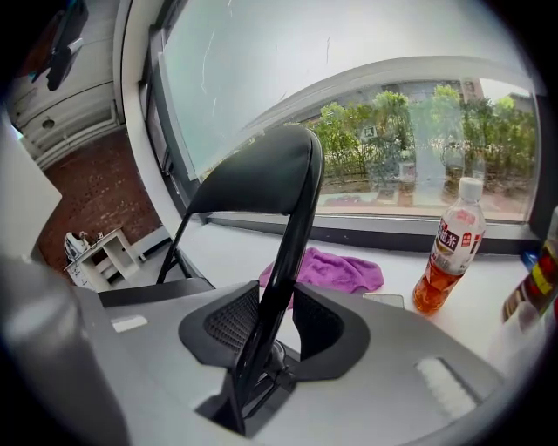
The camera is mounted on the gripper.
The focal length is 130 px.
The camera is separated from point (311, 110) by 0.283 m.
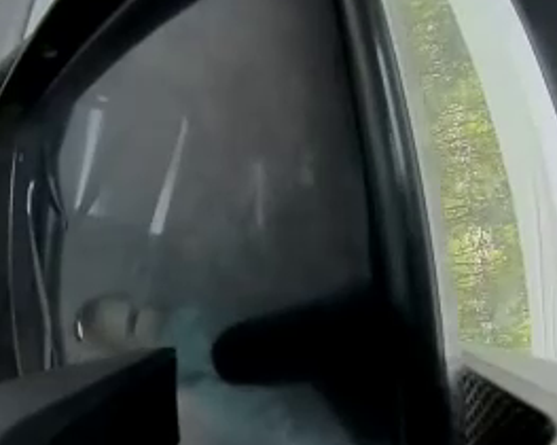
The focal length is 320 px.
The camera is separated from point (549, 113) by 0.296 m.
